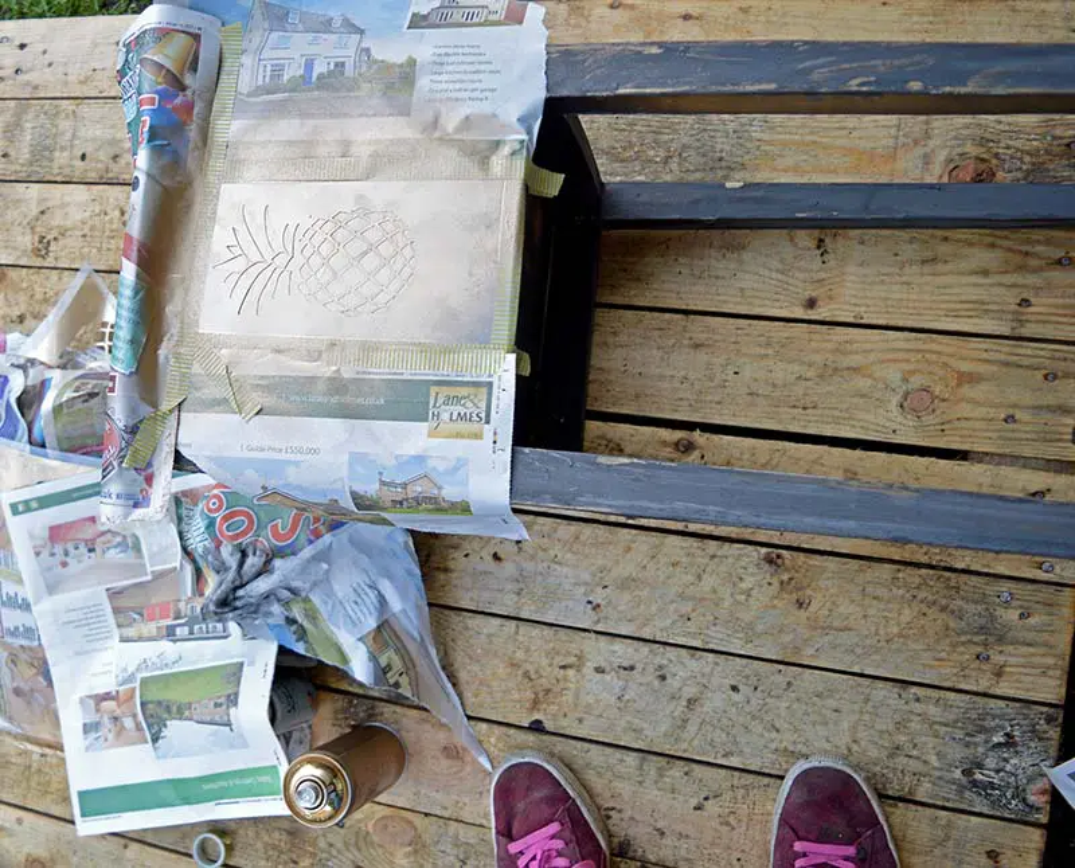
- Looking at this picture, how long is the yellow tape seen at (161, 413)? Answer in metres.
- Around 0.108 m
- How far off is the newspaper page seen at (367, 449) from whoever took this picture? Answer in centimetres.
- Around 111.3 cm
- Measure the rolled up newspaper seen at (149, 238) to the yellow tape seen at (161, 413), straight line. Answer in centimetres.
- Around 14.4 cm
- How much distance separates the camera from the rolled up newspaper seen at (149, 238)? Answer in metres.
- Around 1.174 m
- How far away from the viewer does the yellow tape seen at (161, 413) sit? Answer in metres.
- Around 1.171 m
